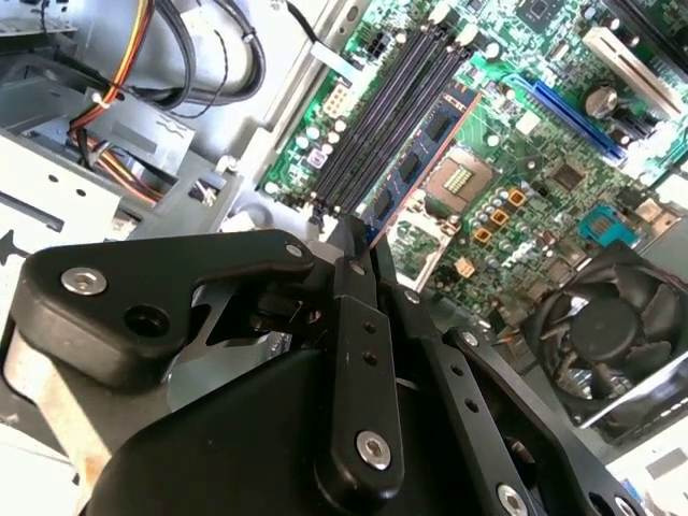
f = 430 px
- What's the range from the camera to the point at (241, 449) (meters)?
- I'd say 0.061 meters.
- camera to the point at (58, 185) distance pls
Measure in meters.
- I'd estimate 0.155 meters.
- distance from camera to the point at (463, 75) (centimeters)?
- I'd say 27.4 centimeters.
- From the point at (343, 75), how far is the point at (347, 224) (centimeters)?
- Roughly 14.4 centimeters.
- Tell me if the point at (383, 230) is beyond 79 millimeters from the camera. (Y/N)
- Y
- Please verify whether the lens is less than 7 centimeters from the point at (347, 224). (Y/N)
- N
